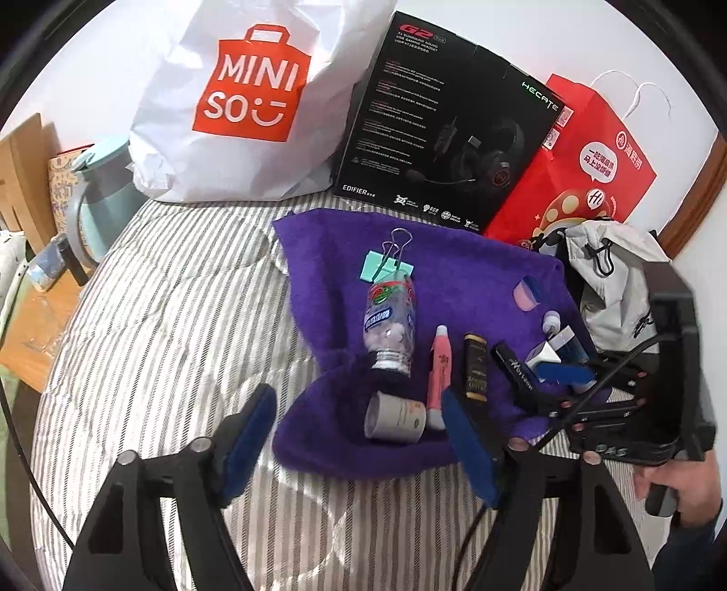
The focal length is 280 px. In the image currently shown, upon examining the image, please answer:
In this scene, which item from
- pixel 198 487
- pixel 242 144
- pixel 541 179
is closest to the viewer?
pixel 198 487

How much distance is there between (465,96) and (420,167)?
0.100 meters

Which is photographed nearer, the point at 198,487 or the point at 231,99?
the point at 198,487

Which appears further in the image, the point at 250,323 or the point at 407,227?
the point at 407,227

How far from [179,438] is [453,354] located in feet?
0.716

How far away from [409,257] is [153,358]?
0.245 m

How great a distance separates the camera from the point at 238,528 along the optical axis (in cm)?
11.9

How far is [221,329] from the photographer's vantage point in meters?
0.189

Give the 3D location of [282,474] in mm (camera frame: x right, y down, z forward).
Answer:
(-47, 98, 148)

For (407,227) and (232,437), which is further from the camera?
(407,227)

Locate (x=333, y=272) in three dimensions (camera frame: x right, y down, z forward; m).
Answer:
(-0.021, -0.034, 0.222)

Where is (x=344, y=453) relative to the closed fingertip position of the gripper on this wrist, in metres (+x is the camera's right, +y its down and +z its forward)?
(-0.008, 0.036, 0.001)

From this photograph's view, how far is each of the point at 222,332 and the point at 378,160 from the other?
236 mm

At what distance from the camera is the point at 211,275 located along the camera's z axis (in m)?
0.212

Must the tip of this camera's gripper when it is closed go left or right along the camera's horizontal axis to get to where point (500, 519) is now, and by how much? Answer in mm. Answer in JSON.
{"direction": "right", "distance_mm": 33}

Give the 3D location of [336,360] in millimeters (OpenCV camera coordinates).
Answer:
(-13, 26, 161)

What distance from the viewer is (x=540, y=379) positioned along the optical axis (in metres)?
0.217

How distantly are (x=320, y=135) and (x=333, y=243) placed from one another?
110 mm

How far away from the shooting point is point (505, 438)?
73 mm

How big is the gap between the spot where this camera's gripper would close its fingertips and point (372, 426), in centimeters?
4.0

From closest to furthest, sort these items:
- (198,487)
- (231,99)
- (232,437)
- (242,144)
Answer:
1. (198,487)
2. (232,437)
3. (231,99)
4. (242,144)

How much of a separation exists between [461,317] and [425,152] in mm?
182

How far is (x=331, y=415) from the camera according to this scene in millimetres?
139

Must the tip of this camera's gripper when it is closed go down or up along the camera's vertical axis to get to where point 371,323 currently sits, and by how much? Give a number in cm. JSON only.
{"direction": "up", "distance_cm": 2.9}

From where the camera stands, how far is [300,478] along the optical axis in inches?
5.88

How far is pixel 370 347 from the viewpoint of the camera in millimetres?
187

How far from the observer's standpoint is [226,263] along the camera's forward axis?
0.729 feet
